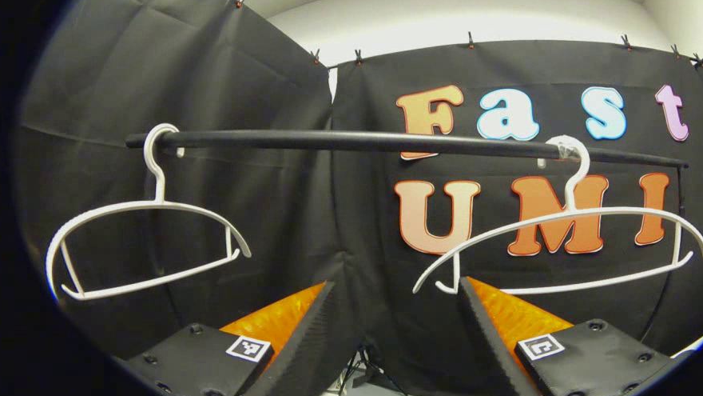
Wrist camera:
lens-to-black rail at (398, 142) distance ... 0.22 metres
closer to viewer the spot at (194, 54) vs the spot at (334, 211) ... the spot at (194, 54)
the spot at (204, 302) → the black rail at (398, 142) length ... 0.71 metres
distance from the spot at (395, 290) to the spot at (194, 54) ... 1.18 metres
